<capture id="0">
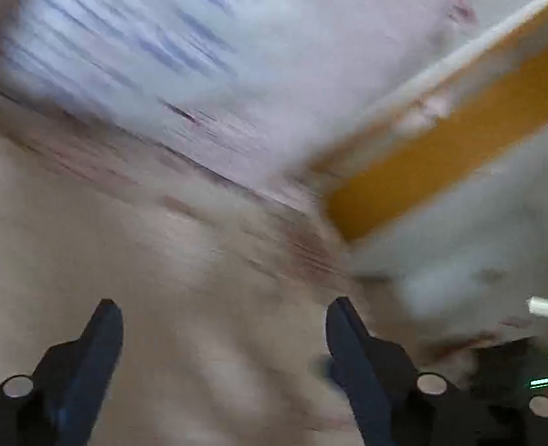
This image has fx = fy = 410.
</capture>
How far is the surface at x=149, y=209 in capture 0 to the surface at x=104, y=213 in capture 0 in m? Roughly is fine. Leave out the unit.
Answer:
0.05
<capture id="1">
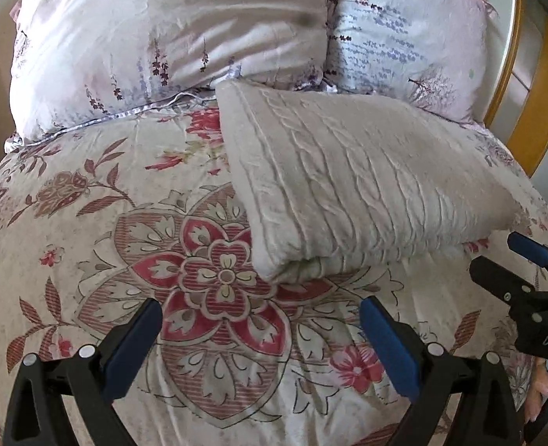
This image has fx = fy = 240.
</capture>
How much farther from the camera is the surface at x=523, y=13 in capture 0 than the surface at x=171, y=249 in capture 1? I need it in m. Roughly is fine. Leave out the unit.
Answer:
0.46
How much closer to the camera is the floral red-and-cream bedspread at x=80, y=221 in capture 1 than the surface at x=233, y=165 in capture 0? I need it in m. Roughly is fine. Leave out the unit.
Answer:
0.28
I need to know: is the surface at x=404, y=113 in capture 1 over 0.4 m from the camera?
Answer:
No.
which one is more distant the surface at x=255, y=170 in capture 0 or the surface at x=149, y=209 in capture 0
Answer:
surface at x=255, y=170 in capture 0
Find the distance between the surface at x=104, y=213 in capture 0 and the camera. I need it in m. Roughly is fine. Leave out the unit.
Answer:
0.26
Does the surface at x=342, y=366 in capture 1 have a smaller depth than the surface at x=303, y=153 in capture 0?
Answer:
Yes.
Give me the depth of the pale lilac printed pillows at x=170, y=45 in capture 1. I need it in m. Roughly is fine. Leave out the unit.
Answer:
0.21
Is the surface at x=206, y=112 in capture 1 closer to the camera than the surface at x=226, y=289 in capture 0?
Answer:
Yes.
